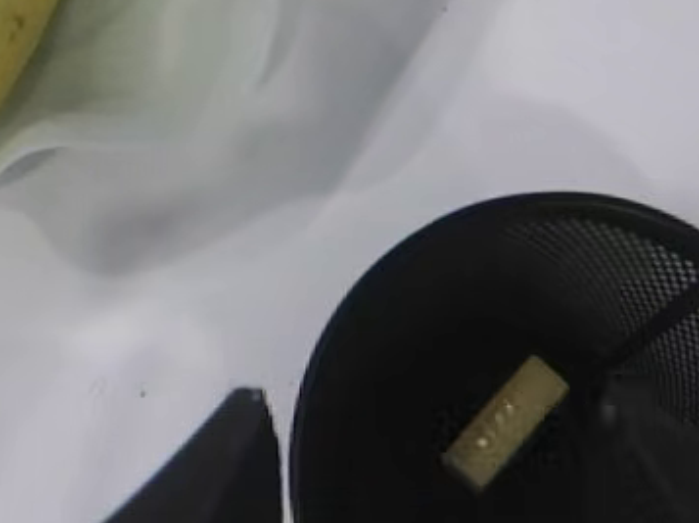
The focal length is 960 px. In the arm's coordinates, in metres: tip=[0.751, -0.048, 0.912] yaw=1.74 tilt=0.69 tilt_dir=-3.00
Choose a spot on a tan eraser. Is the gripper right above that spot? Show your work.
Tan eraser: at (506, 422)
Spot straight below the gripper: (407, 440)
Gap right in the picture ~ 0.023 m
Gap up in the picture ~ 0.004 m
Picture right, in the arm's axes = (cos(yaw), sin(yaw)) = (cos(1.74), sin(1.74)) = (-0.168, 0.986)
Picture up, in the arm's axes = (-sin(yaw), cos(yaw)) = (-0.986, -0.168)
Move = gap right * picture right + gap up * picture up = 0.023 * (-0.168, 0.986) + 0.004 * (-0.986, -0.168) = (-0.008, 0.022) m
Target = tip + move = (0.751, -0.048) + (-0.008, 0.022) = (0.743, -0.026) m
Length of the move = sqrt((-0.008)**2 + 0.022**2) = 0.023 m
Lined up (within 0.02 m)? 0.023 >= 0.02, so no
